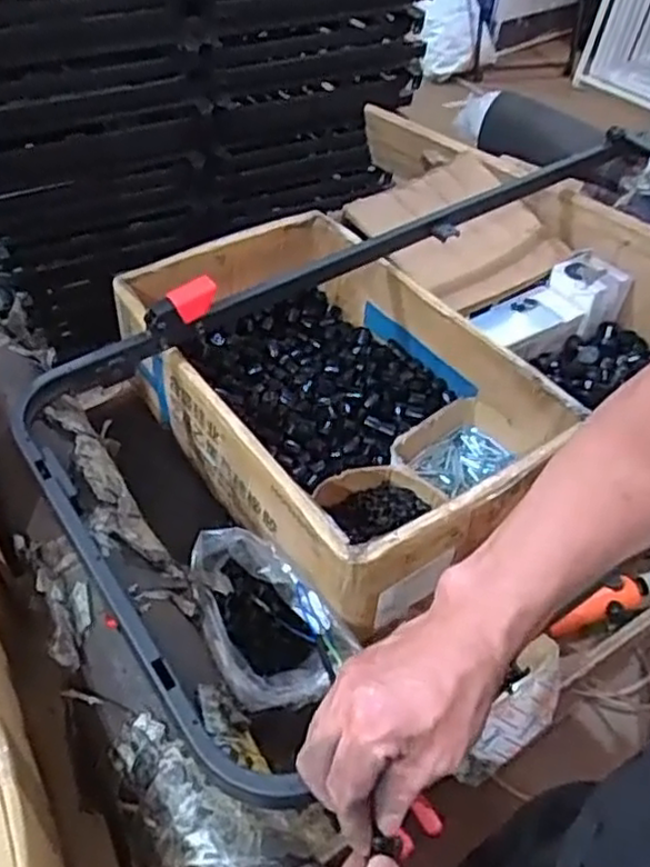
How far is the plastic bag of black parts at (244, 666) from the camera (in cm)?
74.9
